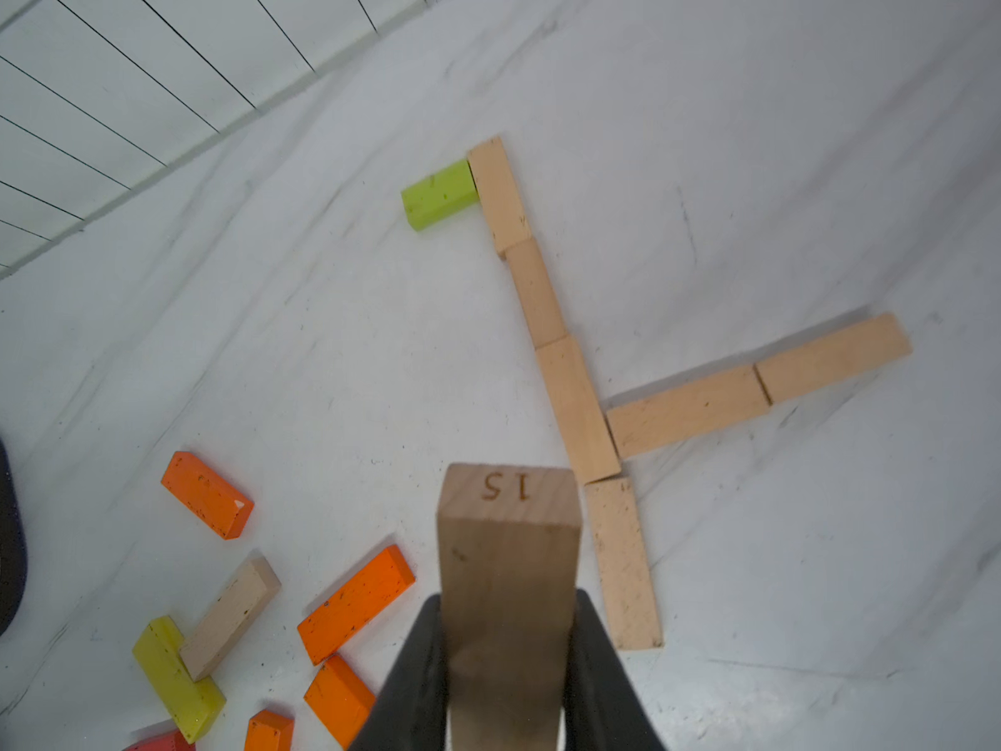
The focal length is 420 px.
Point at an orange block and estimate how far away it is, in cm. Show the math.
Pixel: (383, 580)
Edges: (306, 648), (405, 560)
Apparent size = sqrt((405 - 306)^2 + (648 - 560)^2) = 132 px
Actual size ≈ 9.3 cm
Depth = focal length * actual size / apparent size = 420 * 9.3 / 132 = 29.6 cm
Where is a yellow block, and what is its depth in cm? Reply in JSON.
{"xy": [191, 699], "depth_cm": 31.4}
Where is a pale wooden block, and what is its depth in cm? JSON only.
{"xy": [854, 350], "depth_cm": 23.6}
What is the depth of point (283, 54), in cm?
41.0
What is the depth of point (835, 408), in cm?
24.6
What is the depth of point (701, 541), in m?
0.253
